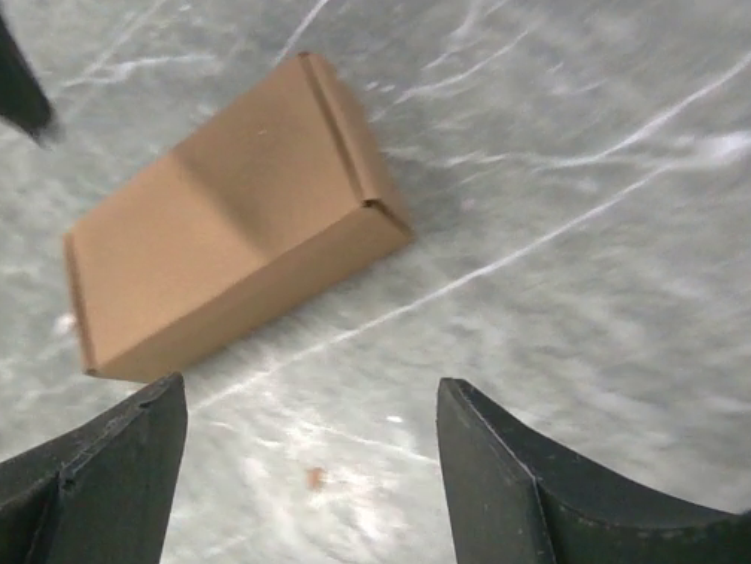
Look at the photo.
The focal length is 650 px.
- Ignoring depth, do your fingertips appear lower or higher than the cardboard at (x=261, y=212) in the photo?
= lower
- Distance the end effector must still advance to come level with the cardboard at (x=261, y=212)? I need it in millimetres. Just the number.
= 151
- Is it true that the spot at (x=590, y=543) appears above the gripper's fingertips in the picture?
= no
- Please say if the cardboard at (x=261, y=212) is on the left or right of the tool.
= left
